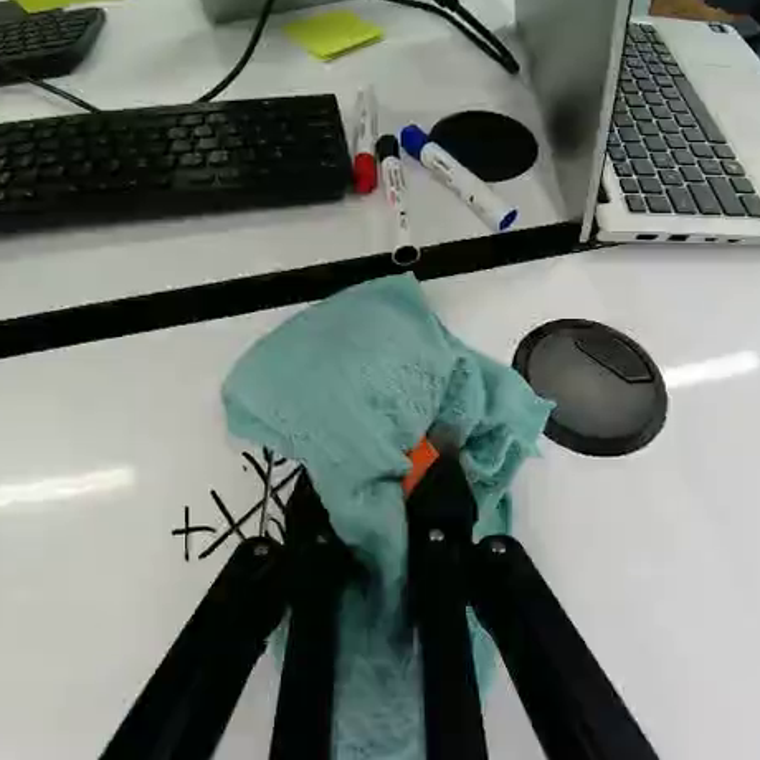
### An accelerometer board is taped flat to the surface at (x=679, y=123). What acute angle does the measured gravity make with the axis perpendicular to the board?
about 1°

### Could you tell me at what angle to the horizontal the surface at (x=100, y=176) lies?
about 4°

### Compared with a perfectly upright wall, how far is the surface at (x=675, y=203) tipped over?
about 86°

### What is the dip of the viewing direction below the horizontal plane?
about 65°

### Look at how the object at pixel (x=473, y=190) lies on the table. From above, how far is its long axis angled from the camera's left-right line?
about 53°

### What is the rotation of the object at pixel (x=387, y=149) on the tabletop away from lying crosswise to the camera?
about 84°

